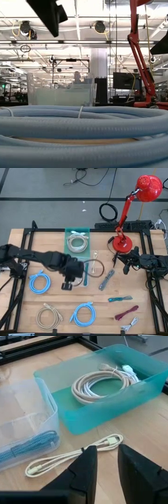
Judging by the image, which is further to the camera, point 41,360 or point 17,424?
point 41,360

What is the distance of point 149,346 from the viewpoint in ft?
9.01

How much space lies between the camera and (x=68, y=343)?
717 millimetres

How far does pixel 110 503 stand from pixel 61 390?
309mm

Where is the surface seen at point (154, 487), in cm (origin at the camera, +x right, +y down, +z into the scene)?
(2.3, 2.2, 5.9)

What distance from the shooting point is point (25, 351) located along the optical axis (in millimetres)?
660

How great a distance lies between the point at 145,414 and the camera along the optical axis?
0.39m

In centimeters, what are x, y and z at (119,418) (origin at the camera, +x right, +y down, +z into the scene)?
(7.4, -0.3, 38.7)

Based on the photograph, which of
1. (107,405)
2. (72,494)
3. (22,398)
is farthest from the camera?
(22,398)

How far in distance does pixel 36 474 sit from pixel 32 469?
11 millimetres

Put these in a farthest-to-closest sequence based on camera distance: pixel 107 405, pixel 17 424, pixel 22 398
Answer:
1. pixel 22 398
2. pixel 17 424
3. pixel 107 405

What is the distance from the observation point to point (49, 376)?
0.45 metres

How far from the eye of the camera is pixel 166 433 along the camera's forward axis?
0.35 metres

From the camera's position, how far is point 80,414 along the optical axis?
327 millimetres

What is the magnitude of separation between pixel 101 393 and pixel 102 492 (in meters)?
0.25

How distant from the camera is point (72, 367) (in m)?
0.47

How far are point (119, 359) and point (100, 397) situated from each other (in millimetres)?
172

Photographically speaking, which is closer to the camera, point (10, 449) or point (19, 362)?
point (10, 449)

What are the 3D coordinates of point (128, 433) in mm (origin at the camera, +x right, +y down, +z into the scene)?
(86, 25, 355)

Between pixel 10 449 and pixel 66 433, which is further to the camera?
pixel 66 433

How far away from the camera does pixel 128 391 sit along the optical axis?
35.8 centimetres

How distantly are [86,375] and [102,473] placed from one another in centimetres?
26.5

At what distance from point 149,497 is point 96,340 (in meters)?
0.78
